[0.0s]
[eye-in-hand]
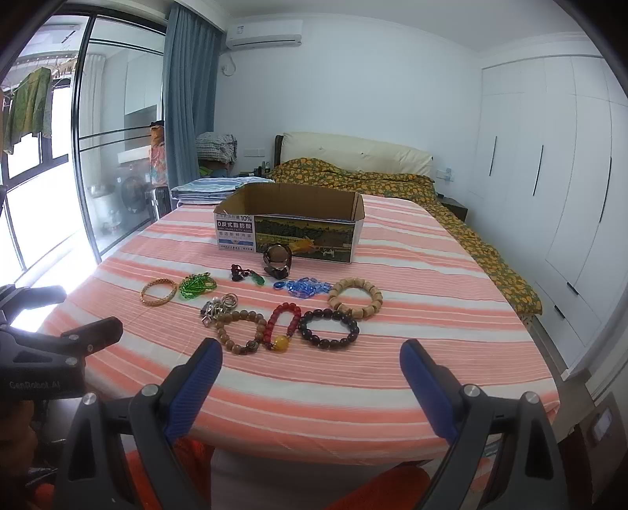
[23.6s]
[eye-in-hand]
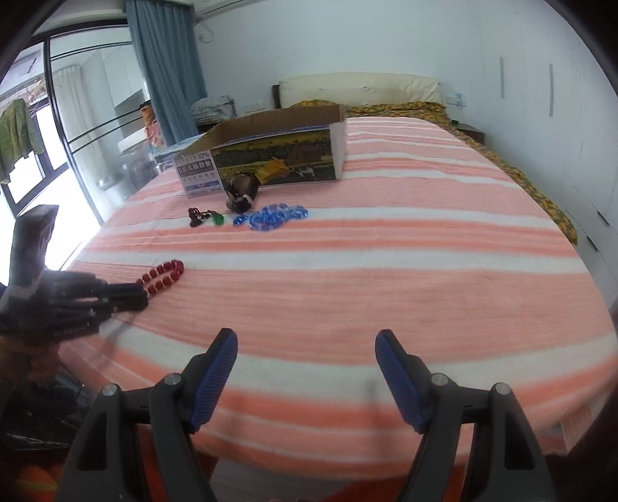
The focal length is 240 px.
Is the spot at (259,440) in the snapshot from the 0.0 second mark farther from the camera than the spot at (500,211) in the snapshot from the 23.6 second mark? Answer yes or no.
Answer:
no
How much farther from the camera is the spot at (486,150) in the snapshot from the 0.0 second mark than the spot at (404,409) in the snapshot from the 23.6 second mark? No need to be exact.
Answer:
188 cm
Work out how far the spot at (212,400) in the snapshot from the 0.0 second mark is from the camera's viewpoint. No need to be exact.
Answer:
around 21 cm
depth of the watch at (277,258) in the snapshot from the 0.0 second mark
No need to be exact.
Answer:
around 44 cm
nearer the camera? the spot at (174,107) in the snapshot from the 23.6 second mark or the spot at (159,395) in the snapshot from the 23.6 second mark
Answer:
the spot at (159,395) in the snapshot from the 23.6 second mark
